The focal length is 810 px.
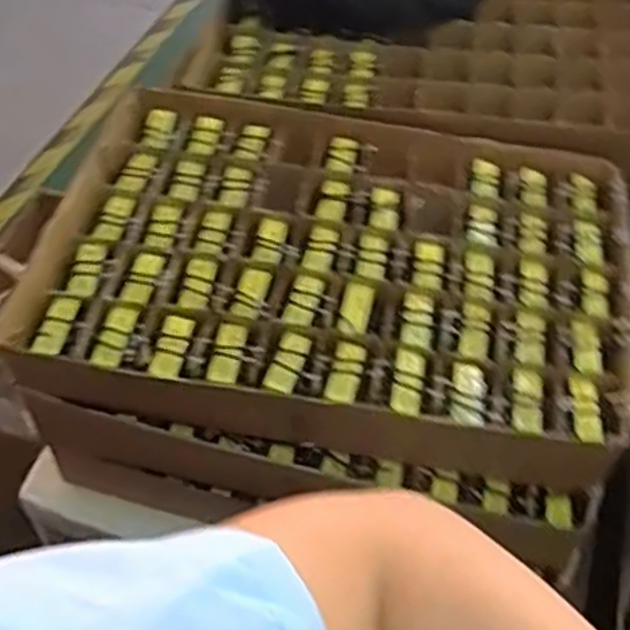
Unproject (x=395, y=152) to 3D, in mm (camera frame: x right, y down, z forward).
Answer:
(63, -127, 625)

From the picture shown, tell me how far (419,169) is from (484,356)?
6.80 inches

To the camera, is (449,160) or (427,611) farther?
(449,160)

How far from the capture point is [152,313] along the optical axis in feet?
1.78

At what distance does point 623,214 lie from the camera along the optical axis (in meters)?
0.59

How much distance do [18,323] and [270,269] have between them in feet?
0.55

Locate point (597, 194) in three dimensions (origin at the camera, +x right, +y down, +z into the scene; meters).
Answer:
(0.215, -0.092, 0.606)

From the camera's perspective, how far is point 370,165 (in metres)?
0.62

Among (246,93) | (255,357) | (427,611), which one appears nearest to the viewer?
(427,611)

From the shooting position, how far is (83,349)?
533mm

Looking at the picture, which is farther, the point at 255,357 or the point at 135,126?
the point at 135,126

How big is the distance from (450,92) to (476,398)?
0.28m

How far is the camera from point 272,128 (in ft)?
2.12

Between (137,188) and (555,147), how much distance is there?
0.33m

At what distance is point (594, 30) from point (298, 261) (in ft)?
1.25

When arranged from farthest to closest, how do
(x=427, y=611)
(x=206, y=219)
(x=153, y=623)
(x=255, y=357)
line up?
(x=206, y=219)
(x=255, y=357)
(x=427, y=611)
(x=153, y=623)

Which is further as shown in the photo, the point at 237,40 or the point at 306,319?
the point at 237,40

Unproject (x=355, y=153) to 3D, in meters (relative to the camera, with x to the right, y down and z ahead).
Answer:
(0.031, -0.126, 0.630)

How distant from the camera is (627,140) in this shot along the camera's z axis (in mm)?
618

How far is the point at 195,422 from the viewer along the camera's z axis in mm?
561

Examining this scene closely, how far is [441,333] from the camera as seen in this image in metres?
0.53

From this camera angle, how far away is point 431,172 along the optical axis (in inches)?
24.38

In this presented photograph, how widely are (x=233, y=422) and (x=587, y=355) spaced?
0.24 meters
